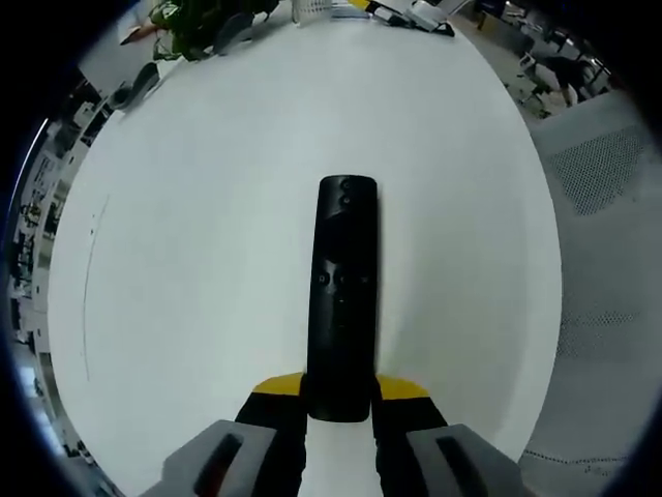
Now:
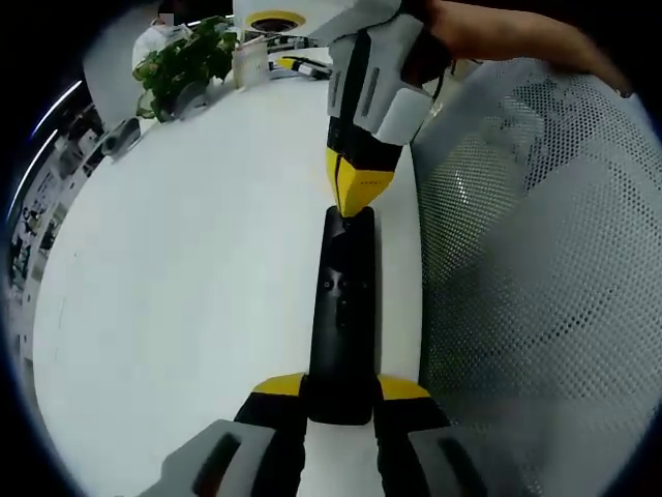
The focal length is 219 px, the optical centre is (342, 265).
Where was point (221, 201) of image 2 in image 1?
[376, 152]
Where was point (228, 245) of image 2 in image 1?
[416, 217]
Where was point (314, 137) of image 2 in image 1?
[448, 96]
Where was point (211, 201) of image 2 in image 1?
[357, 149]
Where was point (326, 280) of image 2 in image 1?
moved
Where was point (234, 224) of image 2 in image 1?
[412, 188]
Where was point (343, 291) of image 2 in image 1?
moved
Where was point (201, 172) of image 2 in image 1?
[310, 107]
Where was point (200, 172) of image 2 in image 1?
[307, 107]
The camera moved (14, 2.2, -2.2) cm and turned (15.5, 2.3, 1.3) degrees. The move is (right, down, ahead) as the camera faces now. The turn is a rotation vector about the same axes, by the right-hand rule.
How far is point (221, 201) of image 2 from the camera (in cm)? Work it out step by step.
Same point in image 1: (376, 152)
Lens distortion: too large to triangulate
Depth ≈ 19.0 cm
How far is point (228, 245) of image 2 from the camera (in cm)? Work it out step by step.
Same point in image 1: (416, 217)
Lens distortion: too large to triangulate
Depth ≈ 16.6 cm
